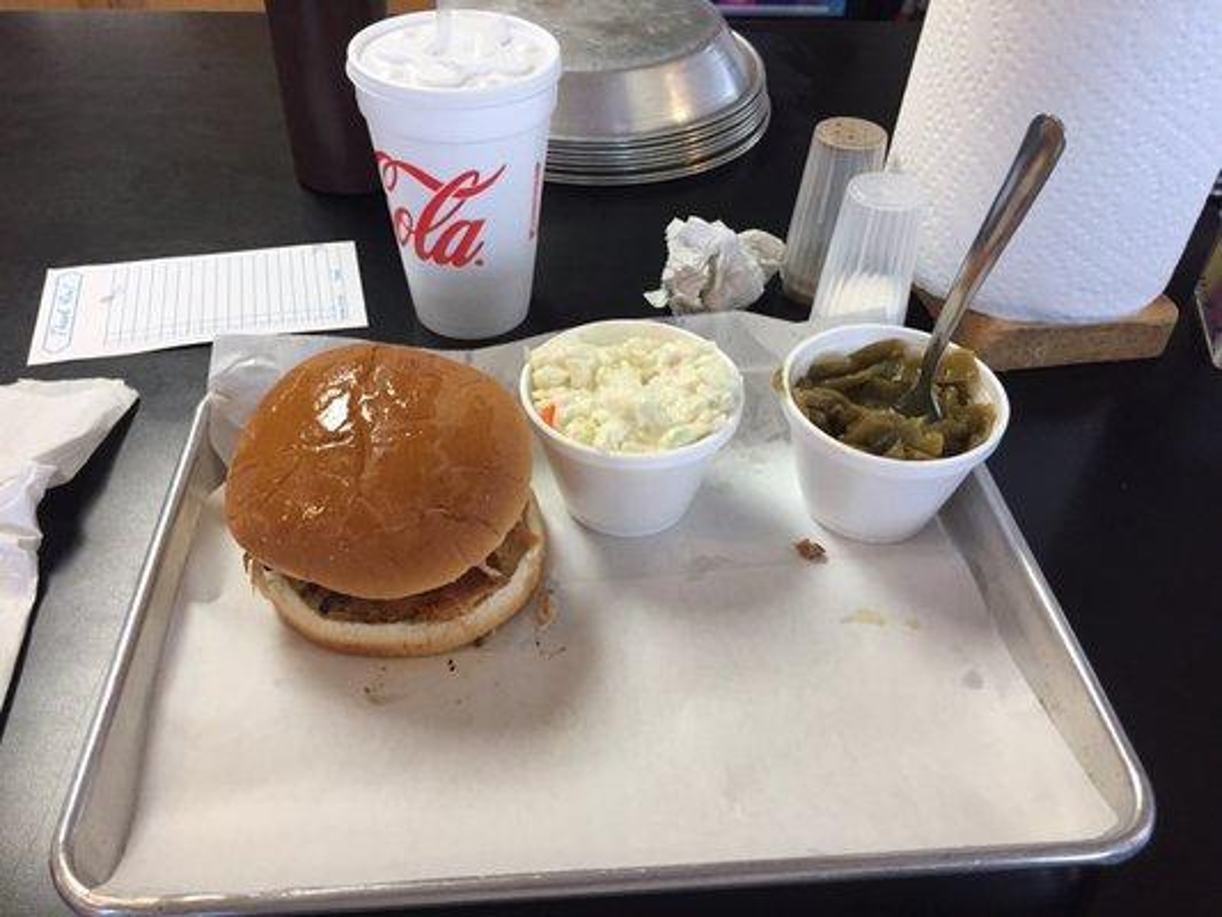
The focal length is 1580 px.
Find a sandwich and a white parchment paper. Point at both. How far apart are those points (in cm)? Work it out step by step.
Sandwich: at (388, 503), depth ≈ 58.8 cm
White parchment paper: at (604, 700), depth ≈ 59.6 cm
Difference in the image plane ≈ 10.9 cm
Depth difference = 59.6 - 58.8 = 0.8 cm
Straight-line distance = √(difference in the image plane² + depth difference²) = √(10.9² + 0.8²) = 10.9 cm
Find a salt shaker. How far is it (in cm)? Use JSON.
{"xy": [826, 196], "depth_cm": 73.2}
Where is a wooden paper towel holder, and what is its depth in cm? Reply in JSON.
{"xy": [1062, 338], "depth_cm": 72.2}
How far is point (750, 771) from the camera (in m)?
0.573
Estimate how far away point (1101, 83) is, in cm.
63.1
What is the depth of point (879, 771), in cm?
57.3
